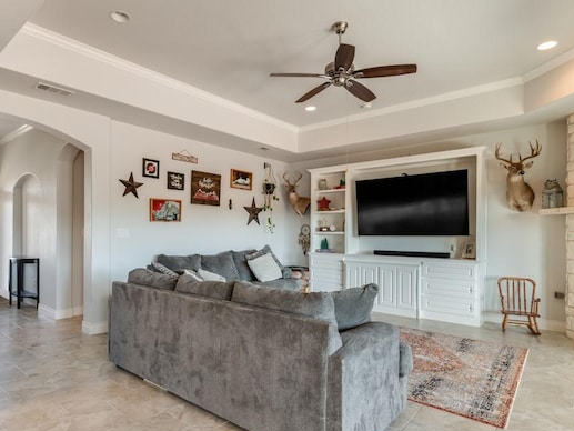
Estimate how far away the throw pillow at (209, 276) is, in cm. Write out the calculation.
Endpoints: (196, 272), (226, 281)
True span ≈ 37.9 cm
Apparent span = sqrt((226 - 196)^2 + (281 - 272)^2) = 31 px
Focal length ≈ 370 px
Distance = focal length * true span / apparent span = 370 * 37.9 / 31 = 452.4 cm
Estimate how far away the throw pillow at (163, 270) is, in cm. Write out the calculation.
Endpoints: (151, 263), (178, 276)
True span ≈ 34.2 cm
Apparent span = sqrt((178 - 151)^2 + (276 - 263)^2) = 30 px
Distance = focal length * true span / apparent span = 370 * 34.2 / 30 = 421.8 cm
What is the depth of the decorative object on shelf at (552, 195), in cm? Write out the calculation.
Endpoints: (552, 178), (552, 208)
True span ≈ 35.9 cm
Apparent span = 208 - 178 = 30 px
Distance = focal length * true span / apparent span = 370 * 35.9 / 30 = 442.8 cm
